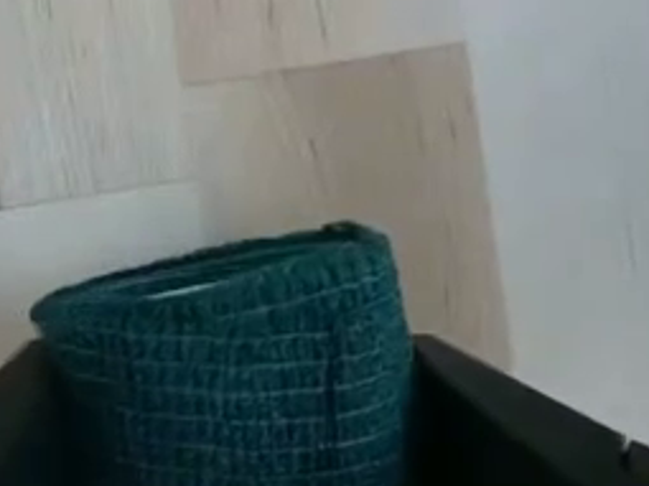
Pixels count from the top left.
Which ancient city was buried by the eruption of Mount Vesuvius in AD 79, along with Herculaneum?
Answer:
Pompeii
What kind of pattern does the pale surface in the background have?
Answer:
Wood grain in planks
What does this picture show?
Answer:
A dark teal, crinkled fabric-like roll is in front of the camera between black gripper parts, with a pale wood-look surface behind it.
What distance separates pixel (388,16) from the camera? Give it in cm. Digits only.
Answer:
13.0
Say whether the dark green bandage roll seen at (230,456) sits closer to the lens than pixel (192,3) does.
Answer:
Yes
